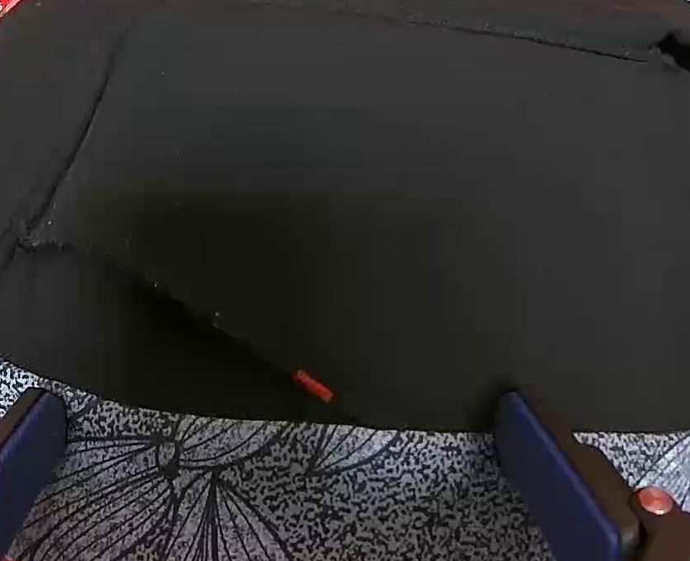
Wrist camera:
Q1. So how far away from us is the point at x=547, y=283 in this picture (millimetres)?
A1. about 130 millimetres

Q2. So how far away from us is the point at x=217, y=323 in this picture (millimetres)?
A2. about 113 millimetres

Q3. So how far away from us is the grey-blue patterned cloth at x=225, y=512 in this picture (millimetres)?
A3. about 98 millimetres

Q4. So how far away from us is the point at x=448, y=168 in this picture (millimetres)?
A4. about 140 millimetres

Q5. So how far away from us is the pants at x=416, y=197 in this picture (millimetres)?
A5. about 134 millimetres

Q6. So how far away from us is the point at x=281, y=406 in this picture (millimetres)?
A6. about 108 millimetres

